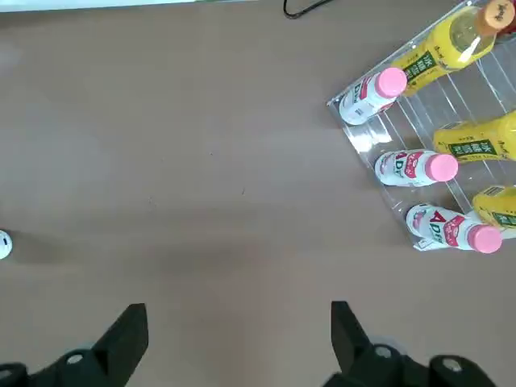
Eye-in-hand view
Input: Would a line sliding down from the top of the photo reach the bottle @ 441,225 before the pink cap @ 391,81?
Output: no
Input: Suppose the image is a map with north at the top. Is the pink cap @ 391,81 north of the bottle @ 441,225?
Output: yes
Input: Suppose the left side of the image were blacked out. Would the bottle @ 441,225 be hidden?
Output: no
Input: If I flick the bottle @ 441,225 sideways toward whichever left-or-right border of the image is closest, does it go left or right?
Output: right
